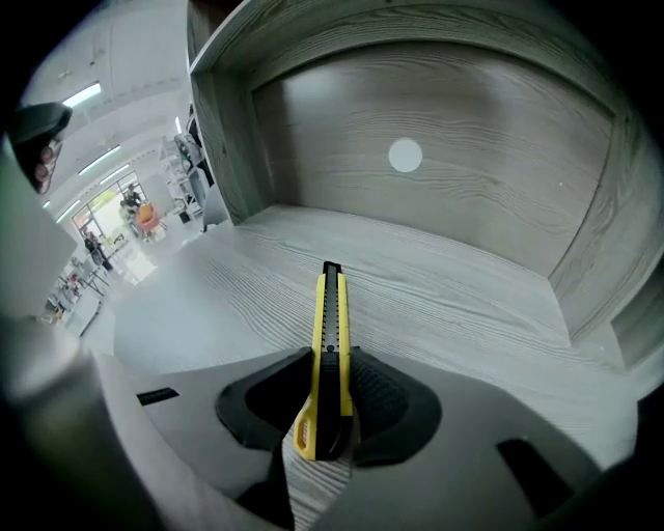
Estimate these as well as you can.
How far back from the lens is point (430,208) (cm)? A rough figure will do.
21 centimetres
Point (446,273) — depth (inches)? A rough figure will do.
7 inches
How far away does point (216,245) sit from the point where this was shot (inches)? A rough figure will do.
10 inches
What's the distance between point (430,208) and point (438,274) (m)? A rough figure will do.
0.11 metres
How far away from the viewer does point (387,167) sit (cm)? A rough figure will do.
21 centimetres
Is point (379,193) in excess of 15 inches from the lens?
no
